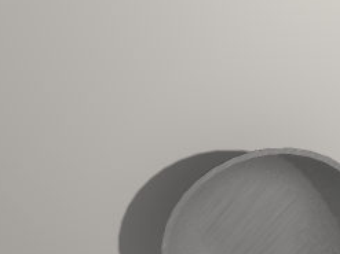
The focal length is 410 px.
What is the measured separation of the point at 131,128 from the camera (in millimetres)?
208

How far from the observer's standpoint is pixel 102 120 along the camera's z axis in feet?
0.670

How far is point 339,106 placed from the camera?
0.223 metres

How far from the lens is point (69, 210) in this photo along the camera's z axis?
0.217 metres

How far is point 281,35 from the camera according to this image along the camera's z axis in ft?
0.677

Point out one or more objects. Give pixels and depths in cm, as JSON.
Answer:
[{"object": "bowl", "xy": [267, 238], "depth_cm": 23.8}]

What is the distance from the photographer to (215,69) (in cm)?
20.6
